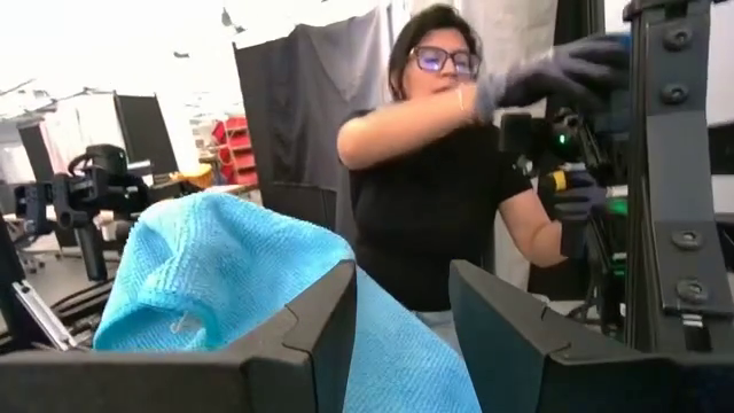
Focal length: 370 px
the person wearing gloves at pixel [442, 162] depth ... 75.4cm
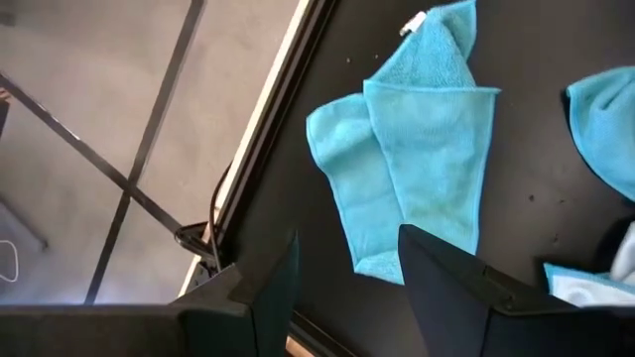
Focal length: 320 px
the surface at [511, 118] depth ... 30.8cm
